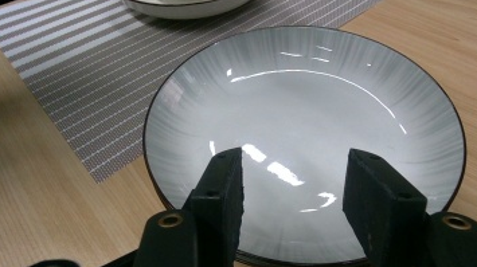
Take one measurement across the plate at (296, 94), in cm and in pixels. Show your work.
Real span ≈ 16.7 cm
Opposite edges: (144, 150), (464, 150)
Span in pixels = 464 − 144 = 320 px
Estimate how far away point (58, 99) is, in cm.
23.9
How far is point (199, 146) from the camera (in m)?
0.186
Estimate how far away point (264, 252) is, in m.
0.126
